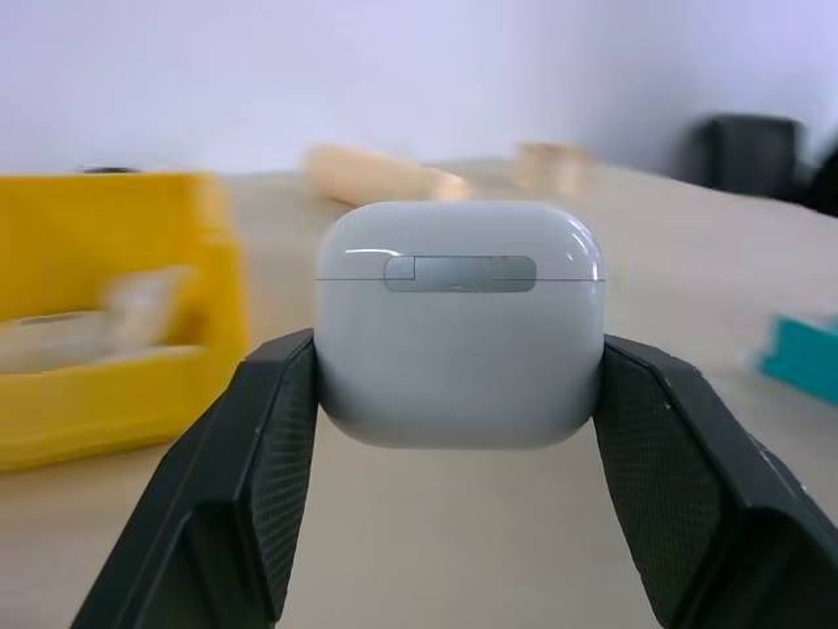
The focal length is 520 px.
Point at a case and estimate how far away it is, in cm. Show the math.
Position in the image: (460, 321)
Endpoints: (314, 324), (602, 324)
Apparent span = 602 - 314 = 288 px
True span ~ 5.1 cm
Depth = focal length * true span / apparent span = 520 * 5.1 / 288 = 9.2 cm
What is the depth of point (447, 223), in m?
0.091
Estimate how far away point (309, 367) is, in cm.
9.3
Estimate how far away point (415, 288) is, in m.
0.089
